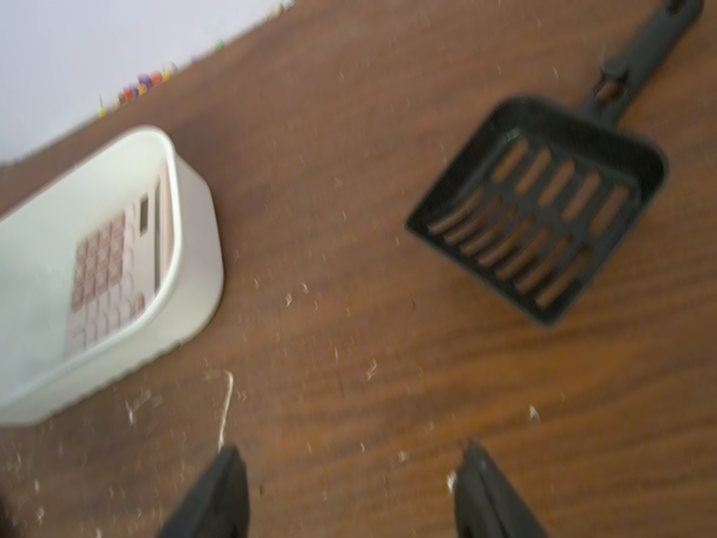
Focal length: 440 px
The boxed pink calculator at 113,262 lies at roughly 36.9 cm from the camera.
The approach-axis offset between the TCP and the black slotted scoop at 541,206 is 17.9 cm.
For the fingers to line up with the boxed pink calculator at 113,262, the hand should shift 19.6 cm left.
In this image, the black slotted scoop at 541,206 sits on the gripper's right.
